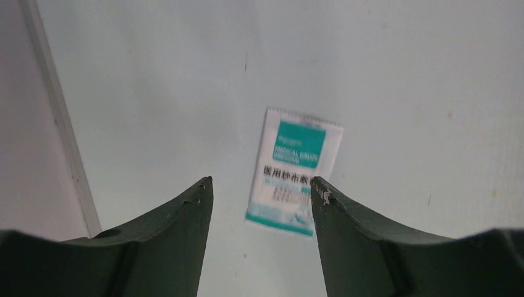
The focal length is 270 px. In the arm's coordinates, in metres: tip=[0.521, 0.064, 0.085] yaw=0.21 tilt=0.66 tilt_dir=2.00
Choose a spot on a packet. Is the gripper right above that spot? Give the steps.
Packet: pixel (301, 138)
Where the gripper would land: (275, 154)
Offset right in the image ≈ 0.020 m
Offset up in the image ≈ 0.013 m
Image right, in the arm's axes = (cos(yaw), sin(yaw)) = (cos(0.21), sin(0.21)) = (0.978, 0.208)
Image up, in the arm's axes = (-sin(yaw), cos(yaw)) = (-0.208, 0.978)
Move = offset right × image right + offset up × image up = 0.020 × (0.978, 0.208) + 0.013 × (-0.208, 0.978) = (0.017, 0.017) m
New position = tip + move = (0.521, 0.064) + (0.017, 0.017) = (0.538, 0.081) m
Distance to move = √(0.017² + 0.017²) = 0.024 m
Lined up (within 0.02 m)? 0.024 ≥ 0.02, so no
